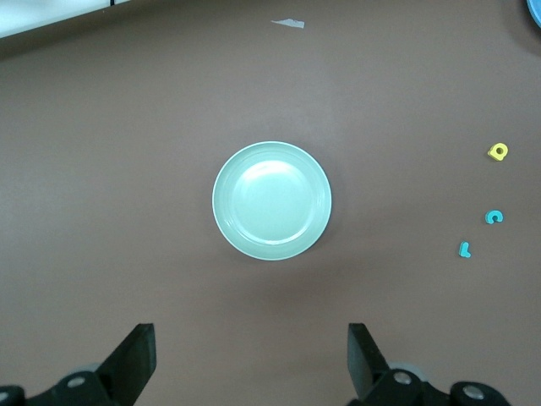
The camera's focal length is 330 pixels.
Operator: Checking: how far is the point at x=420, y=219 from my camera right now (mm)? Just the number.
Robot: 555
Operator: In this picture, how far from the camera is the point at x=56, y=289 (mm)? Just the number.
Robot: 609
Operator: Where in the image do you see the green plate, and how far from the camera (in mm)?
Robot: x=272, y=200, 561 millimetres
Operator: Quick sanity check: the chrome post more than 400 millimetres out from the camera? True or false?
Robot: Not in this picture.
